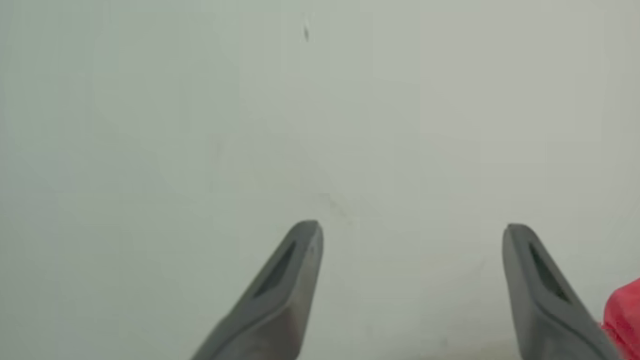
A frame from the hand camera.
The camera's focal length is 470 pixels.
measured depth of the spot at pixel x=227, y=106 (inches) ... 17.9
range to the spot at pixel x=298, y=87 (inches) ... 17.7
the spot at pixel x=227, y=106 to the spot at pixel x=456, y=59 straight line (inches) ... 8.6
